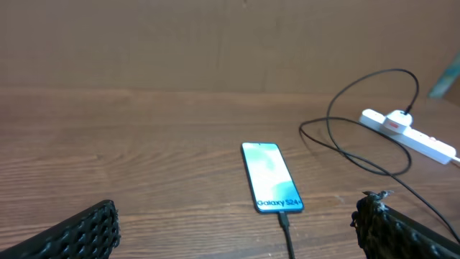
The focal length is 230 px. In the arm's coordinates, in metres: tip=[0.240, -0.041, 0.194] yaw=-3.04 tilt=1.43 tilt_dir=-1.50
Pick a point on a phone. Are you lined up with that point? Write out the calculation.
Phone: at (274, 189)
Spot straight below the gripper: below the image
Offset right in the image ≈ 0.104 m
Offset up in the image ≈ 0.194 m
Image right, in the arm's axes = (cos(yaw), sin(yaw)) = (cos(-3.04), sin(-3.04)) = (-0.995, -0.101)
Image up, in the arm's axes = (-sin(yaw), cos(yaw)) = (0.101, -0.995)
Move = offset right · image right + offset up · image up = 0.104 · (-0.995, -0.101) + 0.194 · (0.101, -0.995) = (-0.084, -0.204) m
Goal = tip + move = (0.240, -0.041) + (-0.084, -0.204) = (0.156, -0.245) m
Distance to move = √((-0.084)² + (-0.204)²) = 0.221 m
Lined up (within 0.02 m)? 0.221 ≥ 0.02, so no
